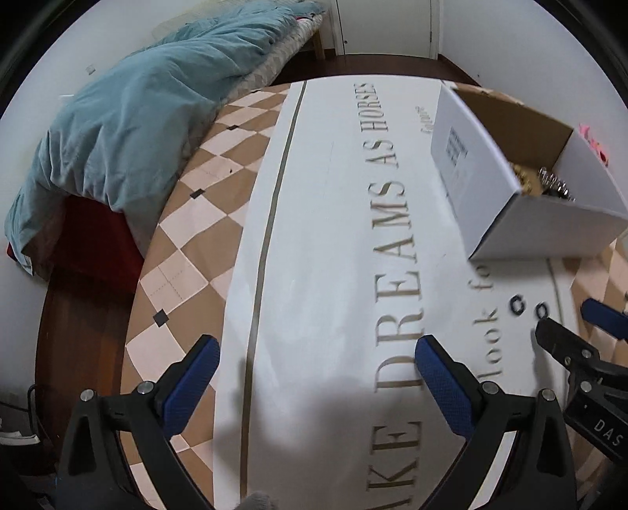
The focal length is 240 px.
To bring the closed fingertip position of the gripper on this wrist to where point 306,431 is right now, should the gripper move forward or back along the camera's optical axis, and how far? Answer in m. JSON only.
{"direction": "back", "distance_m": 0.019}

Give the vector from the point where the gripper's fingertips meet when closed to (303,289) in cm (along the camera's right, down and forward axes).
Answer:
(-0.7, -2.1, 1.9)

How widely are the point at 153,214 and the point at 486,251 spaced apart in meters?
0.297

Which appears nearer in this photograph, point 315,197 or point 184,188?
point 315,197

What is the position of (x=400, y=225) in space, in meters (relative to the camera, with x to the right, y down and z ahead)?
(0.059, -0.029, 0.159)

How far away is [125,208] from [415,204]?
27.2 cm

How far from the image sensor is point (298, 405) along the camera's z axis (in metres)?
0.119

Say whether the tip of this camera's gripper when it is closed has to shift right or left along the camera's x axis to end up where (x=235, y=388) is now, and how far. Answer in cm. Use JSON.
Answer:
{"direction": "left", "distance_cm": 4.8}

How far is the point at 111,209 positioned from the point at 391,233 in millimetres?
272

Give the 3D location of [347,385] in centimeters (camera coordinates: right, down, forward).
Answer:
(1.8, 6.5, 12.1)

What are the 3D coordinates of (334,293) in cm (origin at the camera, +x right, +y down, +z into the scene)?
(1.2, 1.6, 14.5)

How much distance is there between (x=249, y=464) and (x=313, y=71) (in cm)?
197.1

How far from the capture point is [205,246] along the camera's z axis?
0.177 meters

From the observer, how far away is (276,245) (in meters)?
0.167

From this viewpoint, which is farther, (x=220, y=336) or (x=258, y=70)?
(x=258, y=70)

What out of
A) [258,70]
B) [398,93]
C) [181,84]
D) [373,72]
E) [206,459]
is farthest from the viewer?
[373,72]

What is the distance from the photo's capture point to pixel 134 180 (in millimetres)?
180

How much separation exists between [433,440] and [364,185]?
0.183 metres

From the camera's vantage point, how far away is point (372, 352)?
0.415 ft

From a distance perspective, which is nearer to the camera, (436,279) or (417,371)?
(417,371)

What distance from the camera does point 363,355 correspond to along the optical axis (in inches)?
4.99

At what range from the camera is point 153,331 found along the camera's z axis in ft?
0.499

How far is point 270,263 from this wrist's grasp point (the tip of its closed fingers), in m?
0.057

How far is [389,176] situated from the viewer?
0.592ft

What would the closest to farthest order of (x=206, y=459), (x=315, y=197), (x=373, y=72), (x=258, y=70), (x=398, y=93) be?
1. (x=206, y=459)
2. (x=315, y=197)
3. (x=398, y=93)
4. (x=258, y=70)
5. (x=373, y=72)

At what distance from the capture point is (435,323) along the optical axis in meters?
0.127

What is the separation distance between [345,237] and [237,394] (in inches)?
4.85
